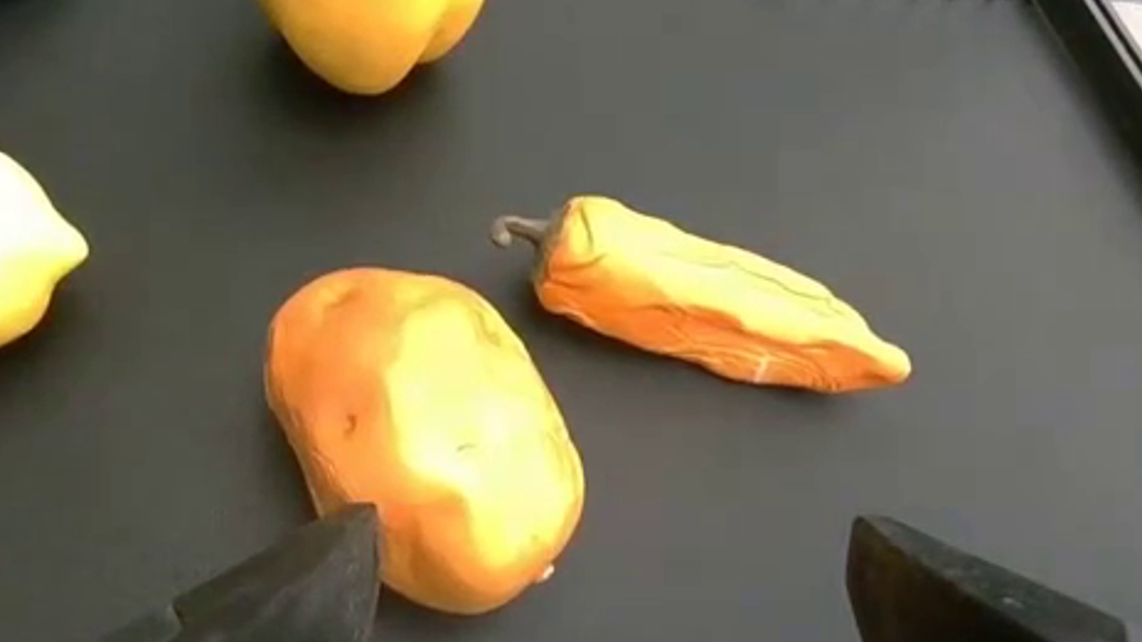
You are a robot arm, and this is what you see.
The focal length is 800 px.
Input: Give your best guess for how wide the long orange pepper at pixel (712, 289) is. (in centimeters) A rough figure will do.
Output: 4 cm or so.
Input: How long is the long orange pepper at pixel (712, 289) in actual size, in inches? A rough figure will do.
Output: Best guess, 5 in.
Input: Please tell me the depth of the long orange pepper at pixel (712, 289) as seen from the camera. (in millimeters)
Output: 241 mm or so.
